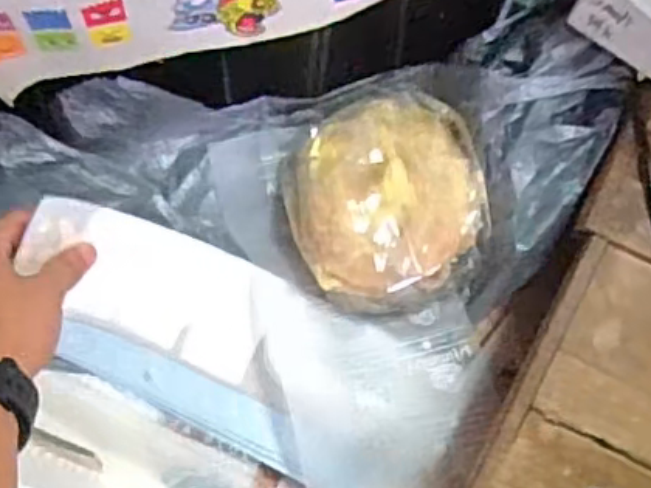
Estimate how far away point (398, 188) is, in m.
0.595
